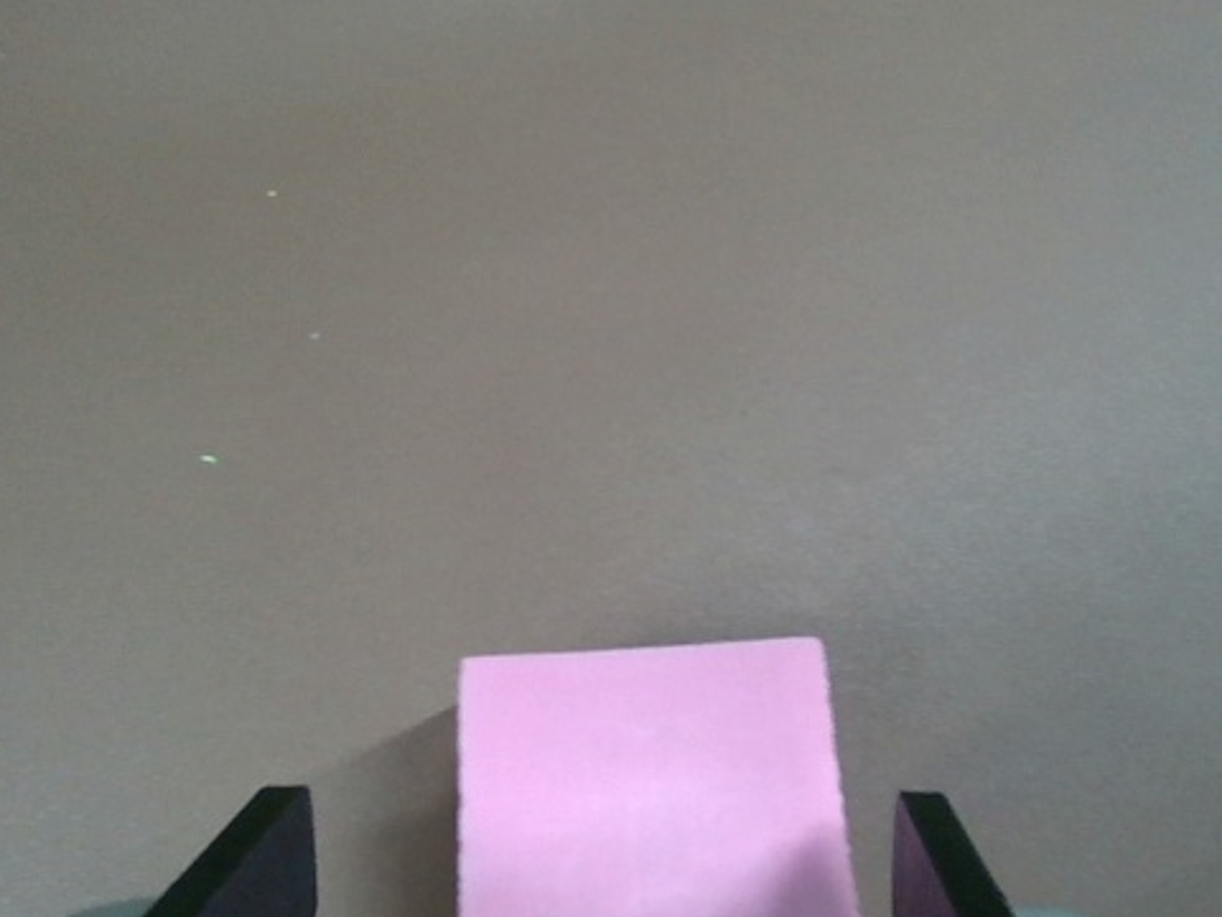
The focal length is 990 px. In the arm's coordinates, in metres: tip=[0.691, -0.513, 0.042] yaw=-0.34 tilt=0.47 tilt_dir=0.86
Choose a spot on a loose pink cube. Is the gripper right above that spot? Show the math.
Loose pink cube: at (653, 849)
Going straight down, the gripper lands at: (602, 847)
Gap right in the picture ~ 0.006 m
Gap up in the picture ~ 0.000 m
Picture right, in the arm's axes = (cos(yaw), sin(yaw)) = (cos(-0.34), sin(-0.34)) = (0.943, -0.333)
Picture up, in the arm's axes = (-sin(yaw), cos(yaw)) = (0.333, 0.943)
Move = gap right * picture right + gap up * picture up = 0.006 * (0.943, -0.333) + 0.000 * (0.333, 0.943) = (0.006, -0.002) m
Target = tip + move = (0.691, -0.513) + (0.006, -0.002) = (0.697, -0.515) m
Distance to move = sqrt(0.006**2 + (-0.002)**2) = 0.006 m
Lined up (within 0.02 m)? 0.006 < 0.02, so yes
